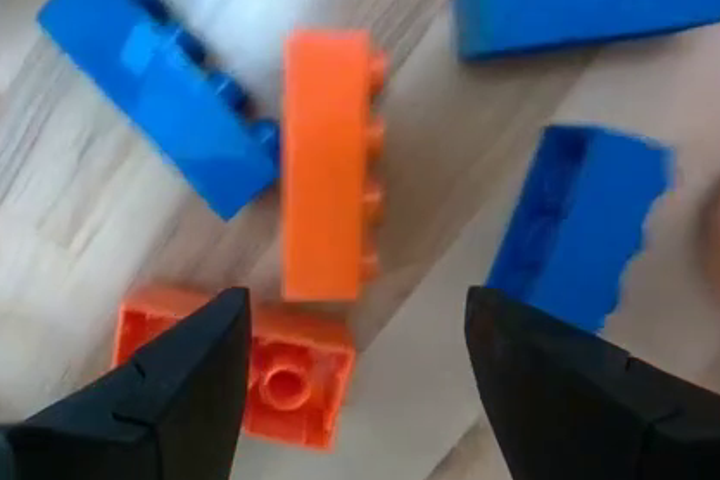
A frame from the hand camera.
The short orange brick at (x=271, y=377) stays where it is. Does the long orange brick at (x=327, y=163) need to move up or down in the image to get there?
down
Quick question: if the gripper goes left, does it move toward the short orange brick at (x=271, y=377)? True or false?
true
